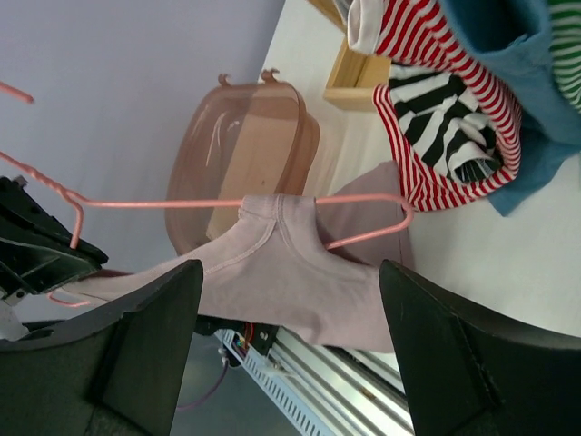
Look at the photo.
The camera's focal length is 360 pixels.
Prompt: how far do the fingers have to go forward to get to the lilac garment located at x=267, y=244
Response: About 7.1 cm.

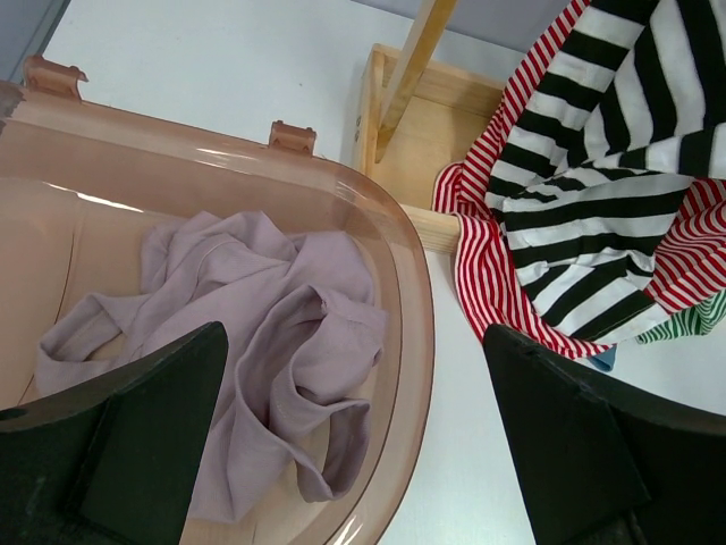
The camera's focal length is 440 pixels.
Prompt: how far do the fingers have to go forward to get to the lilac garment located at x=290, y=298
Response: About 11.1 cm.

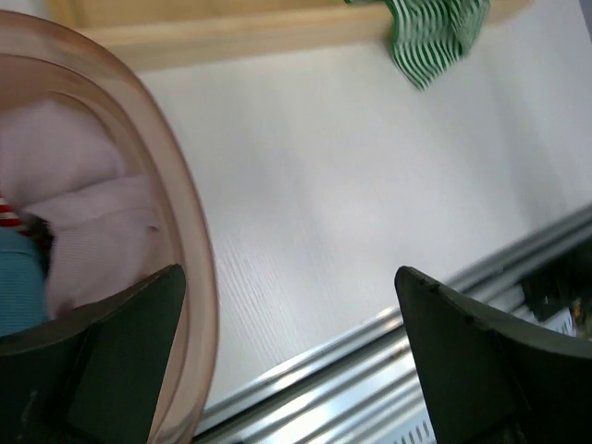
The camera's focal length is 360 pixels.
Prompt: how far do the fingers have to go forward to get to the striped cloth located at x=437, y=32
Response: About 37.1 cm.

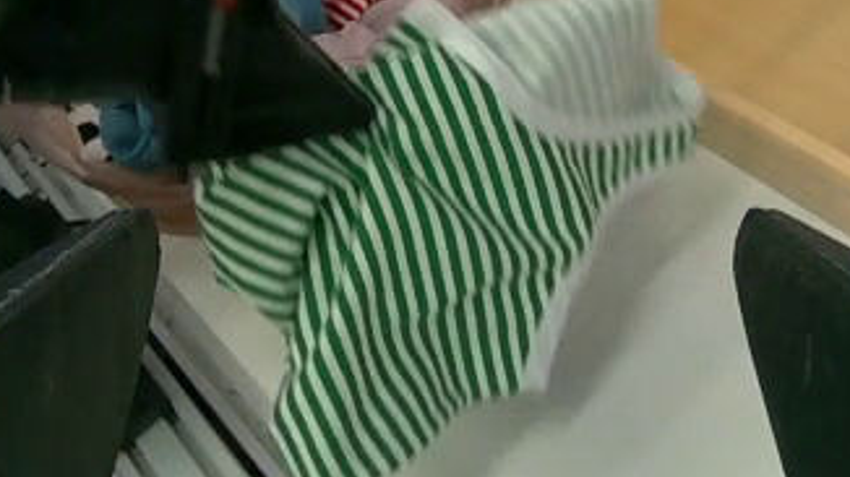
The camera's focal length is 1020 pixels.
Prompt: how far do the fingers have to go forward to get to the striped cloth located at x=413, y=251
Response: About 16.3 cm.

